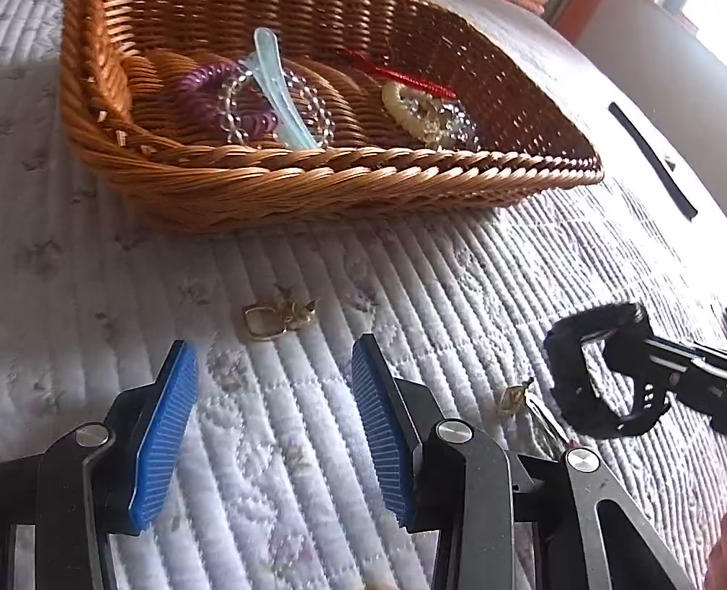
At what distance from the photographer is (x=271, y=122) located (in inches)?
7.03

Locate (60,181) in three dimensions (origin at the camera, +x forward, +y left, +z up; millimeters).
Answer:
(143, 120, 44)

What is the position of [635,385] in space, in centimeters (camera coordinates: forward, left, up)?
(17.3, -12.6, -4.4)

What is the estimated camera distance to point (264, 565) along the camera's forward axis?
0.362 ft

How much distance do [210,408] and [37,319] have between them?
0.208 feet

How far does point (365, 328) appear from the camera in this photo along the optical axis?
17.5 cm

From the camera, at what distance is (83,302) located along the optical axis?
0.125m

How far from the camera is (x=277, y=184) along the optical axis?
110mm

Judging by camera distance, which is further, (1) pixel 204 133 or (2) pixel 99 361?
(1) pixel 204 133

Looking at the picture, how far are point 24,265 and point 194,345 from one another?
68mm

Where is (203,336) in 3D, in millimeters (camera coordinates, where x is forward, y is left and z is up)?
(142, 53, -14)

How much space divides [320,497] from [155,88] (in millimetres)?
190

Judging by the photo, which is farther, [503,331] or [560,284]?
[560,284]

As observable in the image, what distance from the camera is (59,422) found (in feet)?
0.337

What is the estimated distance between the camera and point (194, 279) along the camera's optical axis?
0.497ft

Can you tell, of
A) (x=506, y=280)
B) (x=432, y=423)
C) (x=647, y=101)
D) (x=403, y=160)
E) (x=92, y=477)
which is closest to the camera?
(x=92, y=477)

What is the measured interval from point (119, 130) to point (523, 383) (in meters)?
0.191

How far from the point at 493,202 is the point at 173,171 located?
0.199 metres

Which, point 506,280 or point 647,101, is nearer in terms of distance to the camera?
point 506,280

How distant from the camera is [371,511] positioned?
134mm

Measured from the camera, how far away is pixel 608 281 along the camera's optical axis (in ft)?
0.982

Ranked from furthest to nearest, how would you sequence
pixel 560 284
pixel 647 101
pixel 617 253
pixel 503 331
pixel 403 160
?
pixel 647 101 > pixel 617 253 > pixel 560 284 > pixel 503 331 > pixel 403 160

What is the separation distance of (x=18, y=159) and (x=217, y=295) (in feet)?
0.349
